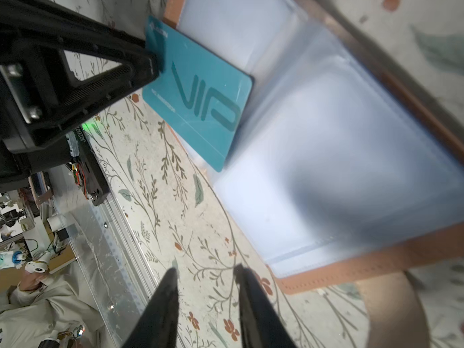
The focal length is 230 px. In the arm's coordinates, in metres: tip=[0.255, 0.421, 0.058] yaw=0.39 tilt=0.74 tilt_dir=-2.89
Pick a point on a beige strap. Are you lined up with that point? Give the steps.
Beige strap: at (398, 331)
Spot straight below the gripper: (265, 230)
Offset right in the picture ≈ 0.063 m
Offset up in the picture ≈ -0.015 m
Picture right, in the arm's axes = (cos(yaw), sin(yaw)) = (cos(0.39), sin(0.39)) = (0.925, 0.380)
Picture up, in the arm's axes = (-sin(yaw), cos(yaw)) = (-0.380, 0.925)
Move = offset right × picture right + offset up × picture up = 0.063 × (0.925, 0.380) + (-0.015) × (-0.380, 0.925) = (0.064, 0.010) m
Target = tip + move = (0.255, 0.421) + (0.064, 0.010) = (0.319, 0.431) m
Distance to move = √(0.064² + 0.010²) = 0.065 m
Lined up (within 0.02 m)? 0.065 ≥ 0.02, so no
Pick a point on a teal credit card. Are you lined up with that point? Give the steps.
Teal credit card: at (198, 93)
Spot straight below the gripper: (265, 230)
Offset right in the picture ≈ -0.047 m
Offset up in the picture ≈ 0.066 m
Picture right, in the arm's axes = (cos(yaw), sin(yaw)) = (cos(0.39), sin(0.39)) = (0.925, 0.380)
Picture up, in the arm's axes = (-sin(yaw), cos(yaw)) = (-0.380, 0.925)
Move = offset right × picture right + offset up × picture up = -0.047 × (0.925, 0.380) + 0.066 × (-0.380, 0.925) = (-0.069, 0.043) m
Target = tip + move = (0.255, 0.421) + (-0.069, 0.043) = (0.186, 0.464) m
Distance to move = √((-0.069)² + 0.043²) = 0.081 m
Lined up (within 0.02 m)? 0.081 ≥ 0.02, so no
